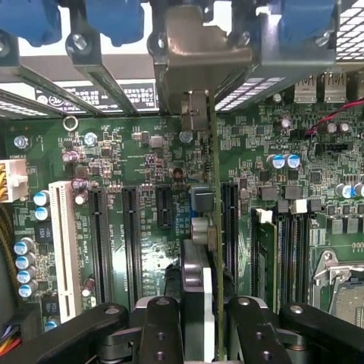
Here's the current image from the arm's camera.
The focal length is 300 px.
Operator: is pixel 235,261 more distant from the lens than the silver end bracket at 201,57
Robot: Yes.
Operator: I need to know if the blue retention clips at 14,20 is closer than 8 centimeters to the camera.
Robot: Yes.
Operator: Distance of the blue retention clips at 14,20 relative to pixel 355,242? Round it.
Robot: 22 centimeters.
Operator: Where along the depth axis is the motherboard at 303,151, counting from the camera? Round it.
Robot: 19 centimeters.
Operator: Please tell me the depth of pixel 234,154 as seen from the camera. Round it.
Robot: 19 centimeters.
